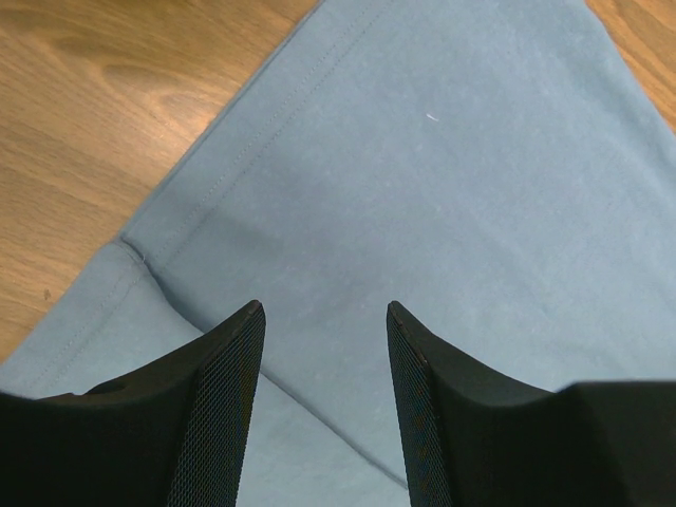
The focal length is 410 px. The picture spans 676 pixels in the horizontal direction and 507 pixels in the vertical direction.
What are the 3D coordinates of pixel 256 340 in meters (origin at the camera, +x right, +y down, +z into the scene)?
(-0.027, 0.026, 0.132)

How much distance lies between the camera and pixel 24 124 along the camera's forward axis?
18.0 cm

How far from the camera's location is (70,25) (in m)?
0.178

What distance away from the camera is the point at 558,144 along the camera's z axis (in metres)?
0.238

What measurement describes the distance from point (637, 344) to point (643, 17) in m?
0.203

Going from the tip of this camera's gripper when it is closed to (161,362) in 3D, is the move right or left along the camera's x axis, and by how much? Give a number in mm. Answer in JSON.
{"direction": "left", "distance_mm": 33}

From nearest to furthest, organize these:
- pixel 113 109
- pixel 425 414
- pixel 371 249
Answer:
pixel 425 414 → pixel 113 109 → pixel 371 249

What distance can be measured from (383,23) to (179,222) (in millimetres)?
142

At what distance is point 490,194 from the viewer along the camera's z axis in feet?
0.768

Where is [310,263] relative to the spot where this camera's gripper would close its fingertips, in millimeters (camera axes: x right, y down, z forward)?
(-10, -16, 69)

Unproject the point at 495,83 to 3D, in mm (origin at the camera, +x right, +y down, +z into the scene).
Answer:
(85, -95, 224)

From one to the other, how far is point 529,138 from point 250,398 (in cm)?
20.5

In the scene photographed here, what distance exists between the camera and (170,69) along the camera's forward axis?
0.189 meters

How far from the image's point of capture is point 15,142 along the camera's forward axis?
0.181 meters

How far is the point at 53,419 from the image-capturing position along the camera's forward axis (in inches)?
1.75

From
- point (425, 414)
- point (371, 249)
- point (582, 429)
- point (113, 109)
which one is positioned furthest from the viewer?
point (371, 249)

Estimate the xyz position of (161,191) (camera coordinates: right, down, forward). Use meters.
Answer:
(-0.086, -0.032, 0.196)

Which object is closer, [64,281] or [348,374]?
[64,281]

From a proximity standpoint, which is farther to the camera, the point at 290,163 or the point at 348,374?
the point at 348,374

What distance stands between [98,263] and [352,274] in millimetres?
125

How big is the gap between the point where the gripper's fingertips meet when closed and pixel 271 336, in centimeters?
8.0

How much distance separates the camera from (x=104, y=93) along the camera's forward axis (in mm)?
185

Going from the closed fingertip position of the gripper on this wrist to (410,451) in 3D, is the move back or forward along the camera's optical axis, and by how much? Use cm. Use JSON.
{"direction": "back", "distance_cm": 5.1}

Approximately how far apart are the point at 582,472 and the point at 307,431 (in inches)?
8.57

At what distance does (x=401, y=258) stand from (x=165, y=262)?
4.83 inches

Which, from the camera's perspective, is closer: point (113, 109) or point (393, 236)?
point (113, 109)

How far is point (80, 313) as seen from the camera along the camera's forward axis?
0.197 m
